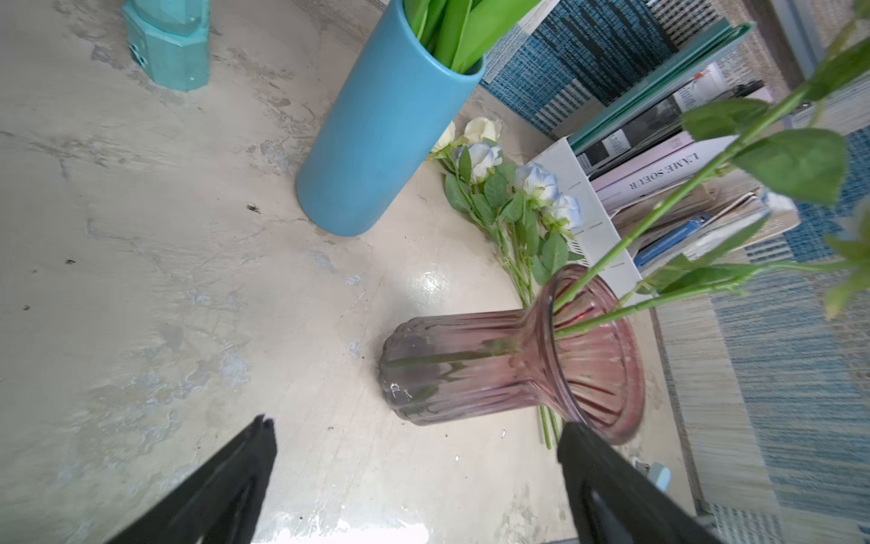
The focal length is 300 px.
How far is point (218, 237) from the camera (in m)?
0.279
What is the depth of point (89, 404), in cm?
20.6
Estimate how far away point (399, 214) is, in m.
0.401
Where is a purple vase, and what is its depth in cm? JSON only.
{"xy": [495, 368], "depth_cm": 21.1}
